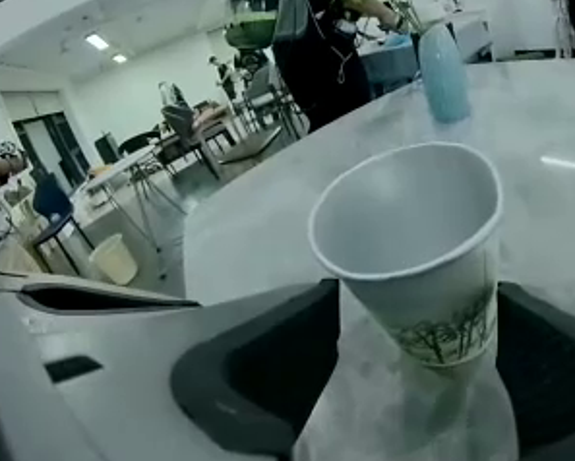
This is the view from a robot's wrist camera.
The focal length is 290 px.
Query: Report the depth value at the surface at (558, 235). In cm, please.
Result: 13.1
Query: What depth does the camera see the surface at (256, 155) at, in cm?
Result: 178.1
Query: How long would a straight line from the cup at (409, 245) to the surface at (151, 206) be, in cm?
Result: 373.7
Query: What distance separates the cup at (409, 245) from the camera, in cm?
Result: 12.8
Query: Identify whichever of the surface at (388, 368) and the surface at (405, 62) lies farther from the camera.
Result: surface at (405, 62)
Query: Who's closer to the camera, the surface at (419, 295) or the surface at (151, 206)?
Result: surface at (419, 295)
